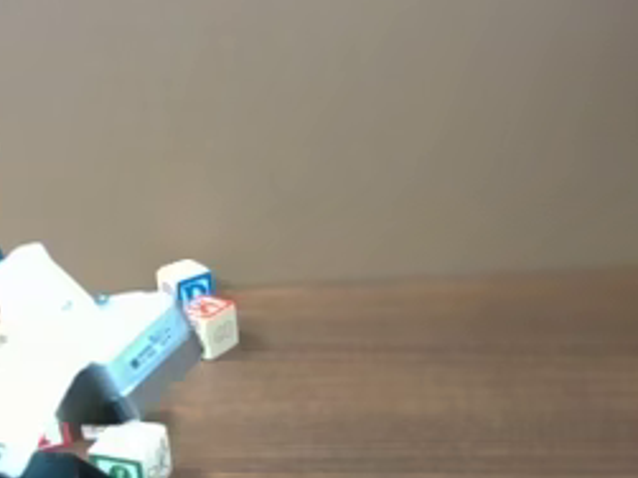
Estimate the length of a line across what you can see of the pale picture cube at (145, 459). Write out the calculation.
Actual size ≈ 4.0 cm
Edge pixels: (103, 433), (170, 474)
Size in pixels = √((170 − 103)² + (474 − 433)²) = 79 px
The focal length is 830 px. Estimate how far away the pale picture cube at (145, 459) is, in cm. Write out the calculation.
Distance from the camera = focal length × actual size ÷ size in pixels = 830 × 4.0 ÷ 79 = 42.0 cm
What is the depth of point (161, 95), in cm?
58.6
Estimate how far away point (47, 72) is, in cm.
58.6
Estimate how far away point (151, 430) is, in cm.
41.8
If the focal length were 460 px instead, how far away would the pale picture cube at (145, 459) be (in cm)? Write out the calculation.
Distance from the camera = focal length × actual size ÷ size in pixels = 460 × 4.0 ÷ 79 = 23.3 cm
